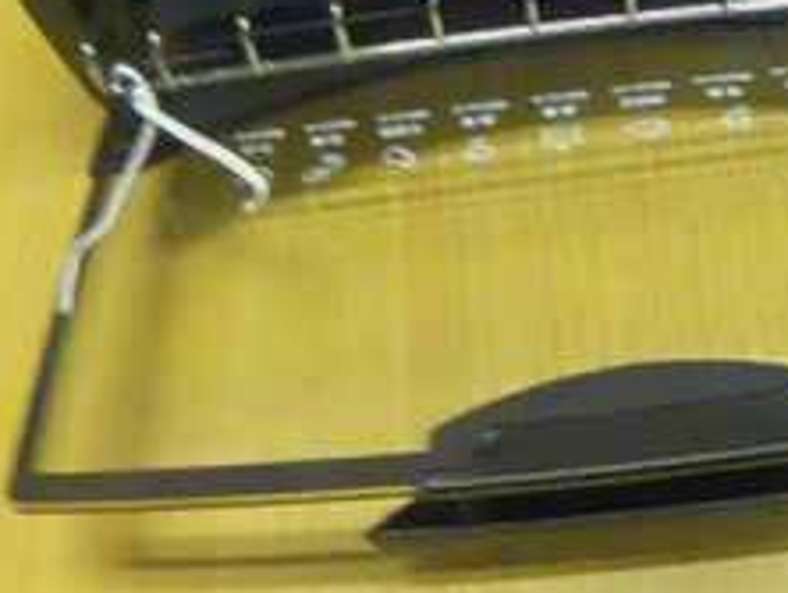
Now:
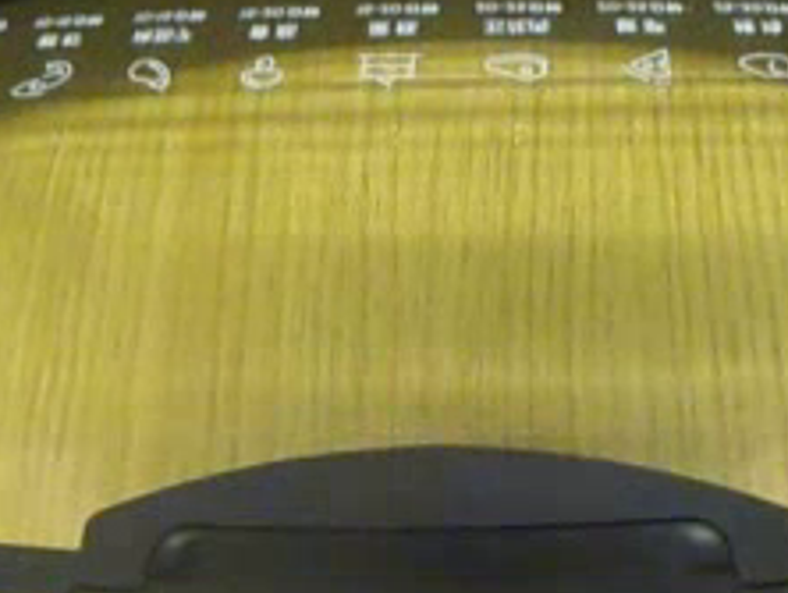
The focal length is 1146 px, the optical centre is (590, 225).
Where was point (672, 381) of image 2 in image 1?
[782, 327]
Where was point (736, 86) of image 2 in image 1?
out of view
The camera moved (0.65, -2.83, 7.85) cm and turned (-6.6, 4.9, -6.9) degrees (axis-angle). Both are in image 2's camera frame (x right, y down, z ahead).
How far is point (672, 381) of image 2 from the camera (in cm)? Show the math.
Match in image 1: (782, 327)
Lens distortion: too large to triangulate
Depth ≈ 18.3 cm
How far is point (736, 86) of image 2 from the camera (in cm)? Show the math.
Match in image 1: out of view, so can't triangulate
Depth ≈ 22.0 cm
